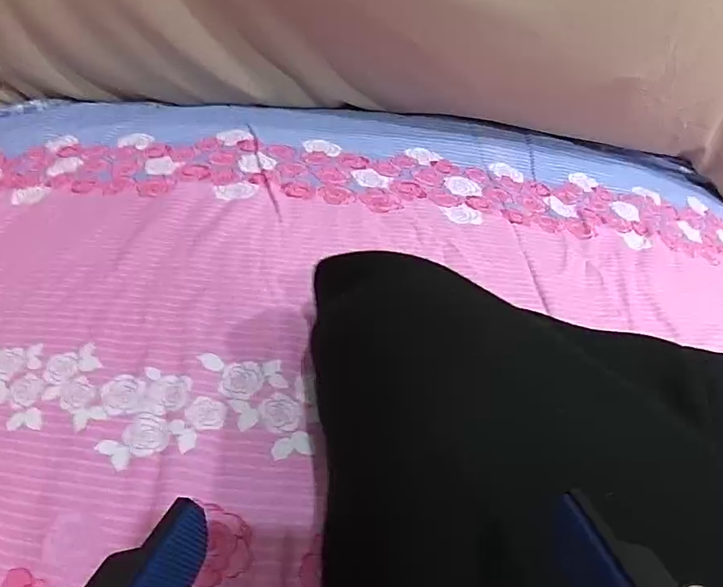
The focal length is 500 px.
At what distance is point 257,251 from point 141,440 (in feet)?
0.527

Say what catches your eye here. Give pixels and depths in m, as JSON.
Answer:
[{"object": "black pants", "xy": [510, 483], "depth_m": 0.170}, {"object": "pink rose-print bedspread", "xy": [57, 289], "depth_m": 0.281}]

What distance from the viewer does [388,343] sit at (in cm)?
21.7

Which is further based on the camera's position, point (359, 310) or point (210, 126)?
point (210, 126)

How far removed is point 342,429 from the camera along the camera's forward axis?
203 mm

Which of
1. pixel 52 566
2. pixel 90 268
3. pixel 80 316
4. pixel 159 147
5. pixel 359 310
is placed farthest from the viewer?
pixel 159 147

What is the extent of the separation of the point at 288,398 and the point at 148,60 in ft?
1.439

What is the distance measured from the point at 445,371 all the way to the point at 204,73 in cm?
45.1

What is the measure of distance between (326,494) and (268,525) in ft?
0.094

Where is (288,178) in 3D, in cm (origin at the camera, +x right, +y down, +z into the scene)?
(-6.3, -10.2, 42.4)

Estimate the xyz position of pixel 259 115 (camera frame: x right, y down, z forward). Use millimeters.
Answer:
(-113, -200, 522)

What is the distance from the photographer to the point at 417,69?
0.470 meters

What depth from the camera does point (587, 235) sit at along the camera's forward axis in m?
0.435

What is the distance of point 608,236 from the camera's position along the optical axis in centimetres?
44.1

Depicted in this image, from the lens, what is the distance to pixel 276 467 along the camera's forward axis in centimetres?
21.2

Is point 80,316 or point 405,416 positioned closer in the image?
point 405,416

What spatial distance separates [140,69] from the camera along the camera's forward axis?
18.94 inches

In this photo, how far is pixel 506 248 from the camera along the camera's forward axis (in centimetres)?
38.9
